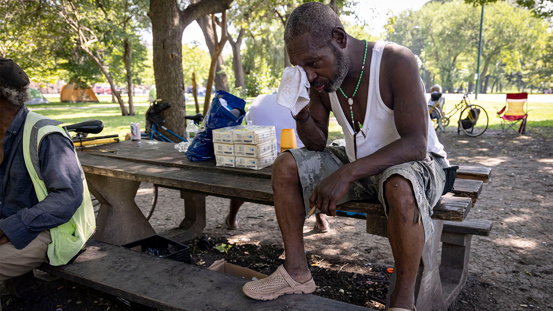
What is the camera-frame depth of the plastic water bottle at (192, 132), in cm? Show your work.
Edges: (191, 119), (189, 143)
True span across the line of sight ≈ 27.4 cm
Span in pixels = √((191 - 189)² + (143 - 119)²) = 24 px
Focal length ≈ 380 px
Distance = focal length · true span / span in pixels = 380 · 27.4 / 24 = 433.8 cm
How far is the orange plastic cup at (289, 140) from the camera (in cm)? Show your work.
Edges: (282, 129), (282, 152)
True span across the line of sight ≈ 17.5 cm
Span in pixels = 152 - 129 = 23 px
Distance = focal length · true span / span in pixels = 380 · 17.5 / 23 = 289.1 cm
